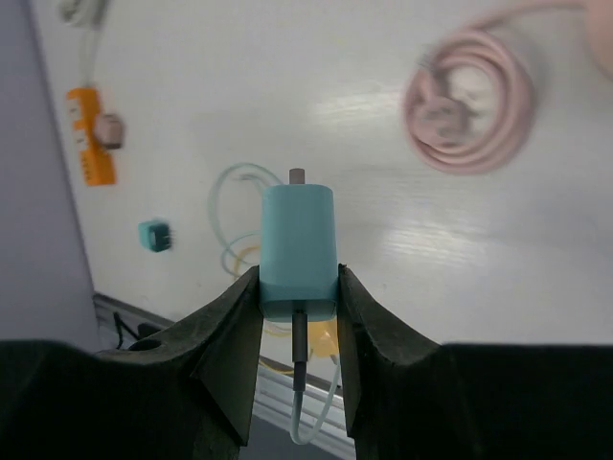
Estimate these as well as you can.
What depth would a depth sensor at the camera report for the surface at [62, 302] (centimetres)?
77.5
From the camera, how far is the surface at [439, 111] (centimetres)?
30.2
Estimate the camera's range to the surface at [393, 137]. Answer in centimetres.
34.3
Estimate the distance from the camera to the surface at [500, 443]. Answer in centimetres.
2.9
Say the depth of the surface at [246, 274]. Answer in centimetres.
13.4
Is the surface at [44, 250] further back in the scene than the surface at [326, 247]?
yes
How distant is the surface at [326, 247] from the surface at [500, 443] (centimetres)?
9.6
